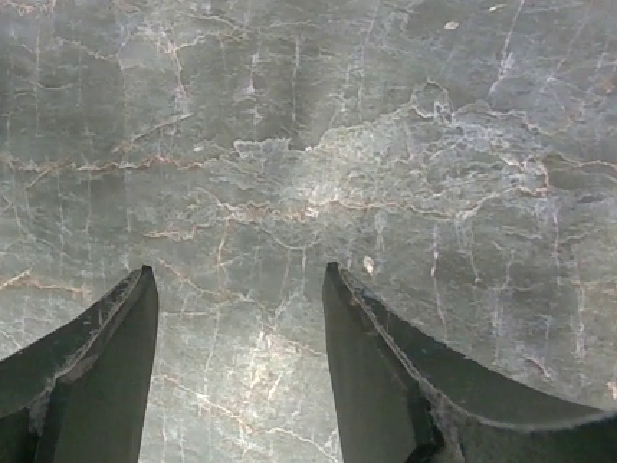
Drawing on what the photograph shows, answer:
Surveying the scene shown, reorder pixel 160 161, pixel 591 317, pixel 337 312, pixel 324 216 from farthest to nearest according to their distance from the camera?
pixel 160 161, pixel 324 216, pixel 591 317, pixel 337 312

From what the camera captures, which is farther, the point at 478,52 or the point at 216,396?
the point at 216,396

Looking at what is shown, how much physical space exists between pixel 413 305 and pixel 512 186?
4.5 cm

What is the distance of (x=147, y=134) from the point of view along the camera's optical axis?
0.22 meters

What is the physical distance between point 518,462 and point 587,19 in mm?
155

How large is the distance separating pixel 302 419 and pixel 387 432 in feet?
0.41

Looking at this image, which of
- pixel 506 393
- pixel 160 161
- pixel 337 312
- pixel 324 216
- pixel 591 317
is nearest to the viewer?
pixel 506 393

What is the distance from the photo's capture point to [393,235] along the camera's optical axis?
0.631 ft

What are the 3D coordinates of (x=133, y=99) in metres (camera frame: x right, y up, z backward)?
(-0.065, 0.049, -0.223)

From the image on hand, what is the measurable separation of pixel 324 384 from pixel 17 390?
13.7 centimetres

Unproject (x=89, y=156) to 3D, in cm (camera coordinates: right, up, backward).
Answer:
(-8.4, 2.9, -23.1)

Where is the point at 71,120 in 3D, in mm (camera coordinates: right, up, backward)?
(-93, 43, -234)

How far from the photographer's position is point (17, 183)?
24.5cm

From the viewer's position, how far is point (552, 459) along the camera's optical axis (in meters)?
0.05

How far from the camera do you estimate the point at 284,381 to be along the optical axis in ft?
0.68

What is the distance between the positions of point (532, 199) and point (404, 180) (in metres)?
0.04

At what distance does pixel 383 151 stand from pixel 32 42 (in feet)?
0.50

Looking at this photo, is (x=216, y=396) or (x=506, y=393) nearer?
(x=506, y=393)

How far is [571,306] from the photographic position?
0.18 metres

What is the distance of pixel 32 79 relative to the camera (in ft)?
0.79

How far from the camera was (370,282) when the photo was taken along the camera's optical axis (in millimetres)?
195

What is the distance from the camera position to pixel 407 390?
0.08 meters

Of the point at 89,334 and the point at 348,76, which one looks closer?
the point at 89,334
